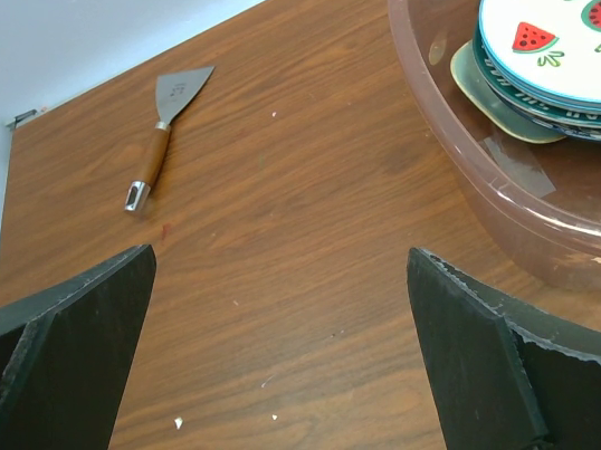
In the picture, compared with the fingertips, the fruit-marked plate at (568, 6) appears higher.
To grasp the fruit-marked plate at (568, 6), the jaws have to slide right.
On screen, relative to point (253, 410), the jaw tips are higher.
